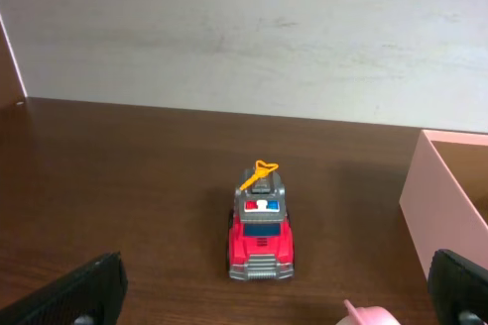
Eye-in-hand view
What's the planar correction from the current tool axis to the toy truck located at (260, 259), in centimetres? 1.7 cm to the left, 13.0 cm down
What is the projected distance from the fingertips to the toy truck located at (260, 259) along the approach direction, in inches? About 5.5 in
